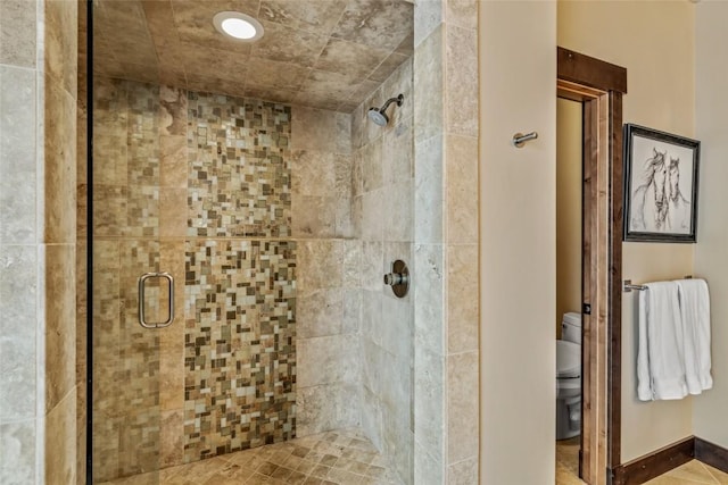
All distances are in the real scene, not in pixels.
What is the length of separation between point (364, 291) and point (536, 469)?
1461 mm

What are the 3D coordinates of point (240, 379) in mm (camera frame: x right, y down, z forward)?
(-802, 895, 2340)

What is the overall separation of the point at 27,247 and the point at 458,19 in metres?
1.34

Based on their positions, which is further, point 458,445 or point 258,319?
point 258,319

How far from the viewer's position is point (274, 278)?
2.43 metres

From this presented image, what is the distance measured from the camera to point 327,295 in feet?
8.45

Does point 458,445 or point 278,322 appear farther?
point 278,322

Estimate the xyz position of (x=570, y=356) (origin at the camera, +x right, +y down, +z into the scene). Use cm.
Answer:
(145, 80, 252)

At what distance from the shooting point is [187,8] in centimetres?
150

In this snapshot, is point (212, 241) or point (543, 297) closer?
point (543, 297)

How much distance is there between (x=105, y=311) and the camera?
1151 millimetres

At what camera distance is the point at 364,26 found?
1634 mm

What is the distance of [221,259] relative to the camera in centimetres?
229

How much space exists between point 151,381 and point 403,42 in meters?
2.07

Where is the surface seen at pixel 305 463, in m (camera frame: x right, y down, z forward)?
(-0.35, 1.34, 2.18)

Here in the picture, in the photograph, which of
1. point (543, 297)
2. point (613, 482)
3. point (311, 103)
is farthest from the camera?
point (311, 103)

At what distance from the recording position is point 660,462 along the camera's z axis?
2047 mm

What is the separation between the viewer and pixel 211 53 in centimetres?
186

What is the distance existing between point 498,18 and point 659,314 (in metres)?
1.78

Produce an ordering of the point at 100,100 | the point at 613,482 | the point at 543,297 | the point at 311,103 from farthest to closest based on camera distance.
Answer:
the point at 311,103
the point at 613,482
the point at 543,297
the point at 100,100

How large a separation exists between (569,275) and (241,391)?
8.73ft

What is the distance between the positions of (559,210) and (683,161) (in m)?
0.96

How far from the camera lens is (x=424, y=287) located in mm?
1259
